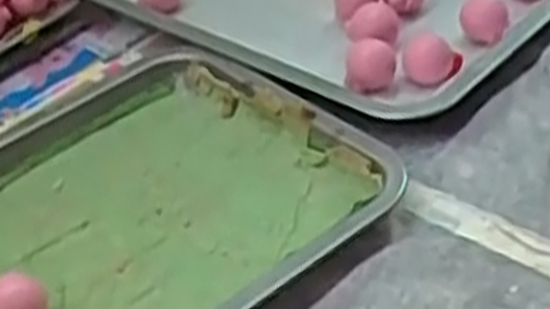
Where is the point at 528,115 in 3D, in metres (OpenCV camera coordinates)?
(0.144, -0.022, 0.595)

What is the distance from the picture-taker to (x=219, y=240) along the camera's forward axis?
552mm

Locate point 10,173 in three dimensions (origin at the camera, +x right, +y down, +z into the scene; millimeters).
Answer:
(-149, 11, 612)

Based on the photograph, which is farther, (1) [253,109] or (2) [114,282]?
(1) [253,109]

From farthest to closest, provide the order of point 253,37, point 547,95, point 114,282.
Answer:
point 253,37
point 547,95
point 114,282

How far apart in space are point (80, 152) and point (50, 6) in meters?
0.17

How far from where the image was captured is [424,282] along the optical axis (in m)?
0.50

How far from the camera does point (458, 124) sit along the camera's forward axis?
0.58m

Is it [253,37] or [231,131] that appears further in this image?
[253,37]

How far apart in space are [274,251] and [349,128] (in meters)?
0.09

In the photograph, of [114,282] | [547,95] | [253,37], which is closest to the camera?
[114,282]

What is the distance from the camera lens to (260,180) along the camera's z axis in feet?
1.90

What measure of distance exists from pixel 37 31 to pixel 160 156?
159 mm

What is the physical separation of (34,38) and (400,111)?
27.0 centimetres

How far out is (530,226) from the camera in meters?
0.52

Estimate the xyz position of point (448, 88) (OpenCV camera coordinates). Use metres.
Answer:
(0.099, -0.038, 0.599)

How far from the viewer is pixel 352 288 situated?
497 mm

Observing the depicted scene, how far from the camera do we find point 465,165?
562 mm

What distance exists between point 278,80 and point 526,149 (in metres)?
0.15

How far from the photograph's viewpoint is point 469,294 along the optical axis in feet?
1.60

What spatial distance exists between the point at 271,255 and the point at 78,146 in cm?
14.5

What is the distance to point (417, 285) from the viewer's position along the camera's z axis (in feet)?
1.62

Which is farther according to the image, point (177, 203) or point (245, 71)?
point (245, 71)
